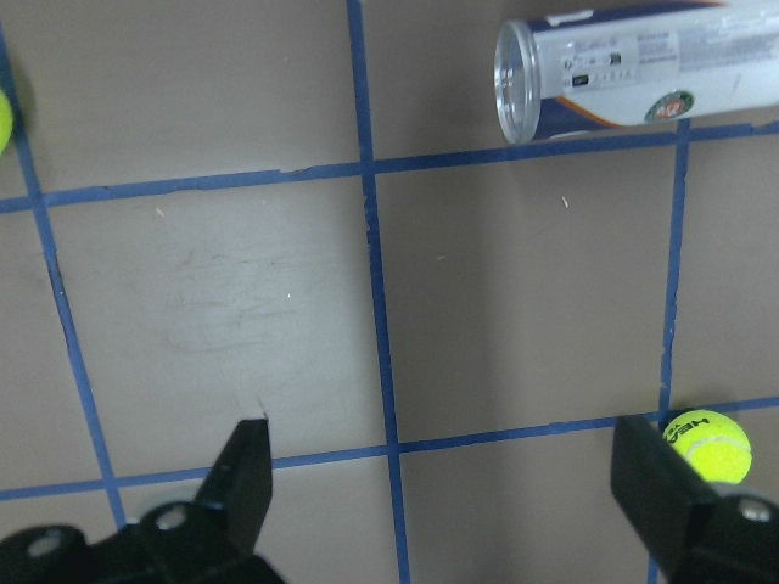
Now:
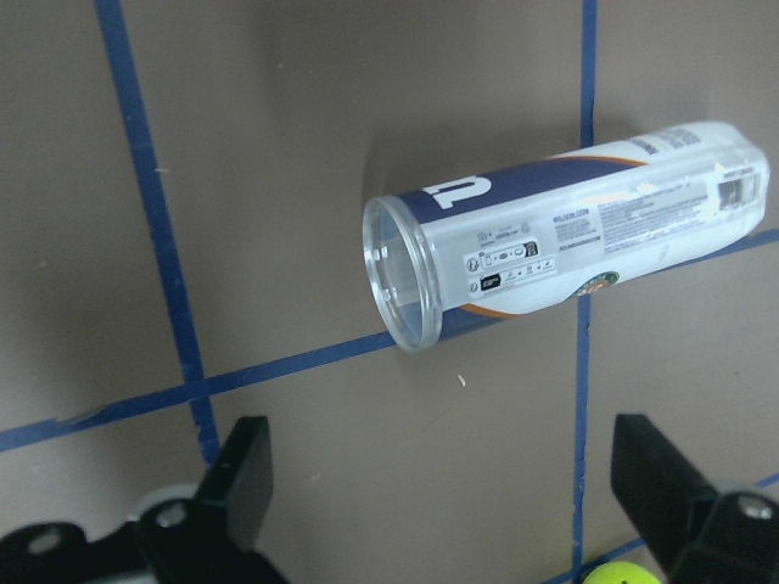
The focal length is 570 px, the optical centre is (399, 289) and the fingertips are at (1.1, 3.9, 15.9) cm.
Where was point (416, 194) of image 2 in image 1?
[536, 20]
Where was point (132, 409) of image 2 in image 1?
[325, 173]
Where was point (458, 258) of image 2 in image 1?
[557, 58]
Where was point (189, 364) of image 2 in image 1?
[364, 147]
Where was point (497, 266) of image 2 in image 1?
[587, 69]
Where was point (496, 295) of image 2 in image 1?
[584, 92]
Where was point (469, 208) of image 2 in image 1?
[571, 26]
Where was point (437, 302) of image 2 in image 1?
[537, 94]
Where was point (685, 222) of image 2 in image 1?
[757, 54]
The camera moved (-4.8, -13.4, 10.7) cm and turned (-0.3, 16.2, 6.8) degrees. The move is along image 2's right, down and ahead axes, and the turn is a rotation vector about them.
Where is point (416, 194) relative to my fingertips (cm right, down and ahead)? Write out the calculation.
In image 1: (536, 20)
Lens distortion: small
Corrected for the turn = (536, 20) rotated by (0.3, -16.2, -6.8) degrees = (341, 17)
Parallax in y = 17 - 194 = -177 px
Pixels from centre = 17 - 289 = -272 px
Depth = (focal length × move down - pixels from centre × move ahead) / parallax = (570 × (-13.4) - (-272) × 10.7) / (-177) = (-7638 - (-2910.4)) / (-177) = -4727.6 / (-177) = 26.7 cm
Right of the camera = (x - centre x) × depth / focal length = (416 - 399) × 26.7 / 570 = 0.8 cm
Down from the camera = (y - centre y) × depth / focal length = (194 - 289) × 26.7 / 570 = -4.5 cm
Offset = (right, down, depth) - fingertips = (0.8, -4.5, 26.7) - (1.1, 3.9, 15.9) = (-0.3, -8.4, 10.8) cm
Between the fingers? no
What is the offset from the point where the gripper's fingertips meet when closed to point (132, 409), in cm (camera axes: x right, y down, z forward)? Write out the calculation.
In image 1: (325, 173)
Lens distortion: small
Corrected for the turn = (325, 173) rotated by (0.3, -16.2, -6.8) degrees = (135, 180)
Parallax in y = 180 - 409 = -229 px
Pixels from centre = 180 - 289 = -109 px
Depth = (focal length × move down - pixels from centre × move ahead) / parallax = (570 × (-13.4) - (-109) × 10.7) / (-229) = (-7638 - (-1166.3)) / (-229) = -6471.7 / (-229) = 28.3 cm
Right of the camera = (x - centre x) × depth / focal length = (132 - 399) × 28.3 / 570 = -13.3 cm
Down from the camera = (y - centre y) × depth / focal length = (409 - 289) × 28.3 / 570 = 6.0 cm
Offset = (right, down, depth) - fingertips = (-13.3, 6.0, 28.3) - (1.1, 3.9, 15.9) = (-14.4, 2.1, 12.4) cm
Between the fingers? no
